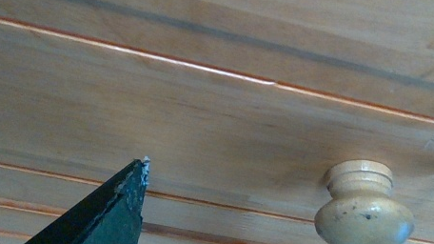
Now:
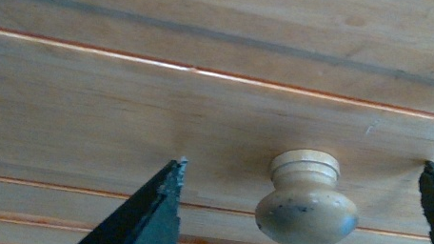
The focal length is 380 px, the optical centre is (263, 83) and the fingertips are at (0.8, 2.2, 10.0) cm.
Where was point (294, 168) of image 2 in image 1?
[353, 178]
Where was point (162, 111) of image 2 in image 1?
[236, 121]
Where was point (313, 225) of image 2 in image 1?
[375, 232]
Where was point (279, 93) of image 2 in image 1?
[350, 108]
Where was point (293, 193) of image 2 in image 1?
[357, 201]
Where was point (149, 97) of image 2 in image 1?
[227, 107]
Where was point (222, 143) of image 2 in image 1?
[284, 151]
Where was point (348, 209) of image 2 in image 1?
[408, 218]
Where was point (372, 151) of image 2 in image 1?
[427, 163]
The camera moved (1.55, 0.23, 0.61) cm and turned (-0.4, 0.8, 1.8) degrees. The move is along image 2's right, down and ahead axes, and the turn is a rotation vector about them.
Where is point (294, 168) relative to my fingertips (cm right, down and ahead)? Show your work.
In image 1: (353, 178)
Lens distortion: small
Without the rotation = (353, 178) rotated by (0.4, -0.8, -1.8) degrees = (350, 172)
Disparity in x = 350 - 294 = 56 px
Pixels from centre = 350 - 263 = 87 px
Depth = (focal length * move right - pixels from centre * move ahead) / disparity = (380 * 1.55 - 87 * 0.61) / 56 = (589 - 53.07) / 56 = 535.93 / 56 = 9.6 cm
Right of the camera = (x - centre x) * depth / focal length = (294 - 263) * 9.6 / 380 = 0.8 cm
Down from the camera = (y - centre y) * depth / focal length = (168 - 83) * 9.6 / 380 = 2.1 cm
From the fingertips = (right, down, depth) - fingertips = (0.8, 2.1, 9.6) - (0.8, 2.2, 10.0) = (0.0, -0.1, -0.4) cm
Between the fingers? yes
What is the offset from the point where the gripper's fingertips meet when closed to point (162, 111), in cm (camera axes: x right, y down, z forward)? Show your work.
In image 1: (236, 121)
Lens distortion: small
Without the rotation = (236, 121) rotated by (0.4, -0.8, -1.8) degrees = (232, 119)
Disparity in x = 232 - 162 = 70 px
Pixels from centre = 232 - 263 = -31 px
Depth = (focal length * move right - pixels from centre * move ahead) / disparity = (380 * 1.55 - (-31) * 0.61) / 70 = (589 - (-18.91)) / 70 = 607.91 / 70 = 8.7 cm
Right of the camera = (x - centre x) * depth / focal length = (162 - 263) * 8.7 / 380 = -2.3 cm
Down from the camera = (y - centre y) * depth / focal length = (111 - 83) * 8.7 / 380 = 0.6 cm
From the fingertips = (right, down, depth) - fingertips = (-2.3, 0.6, 8.7) - (0.8, 2.2, 10.0) = (-3.1, -1.6, -1.3) cm
Between the fingers? no
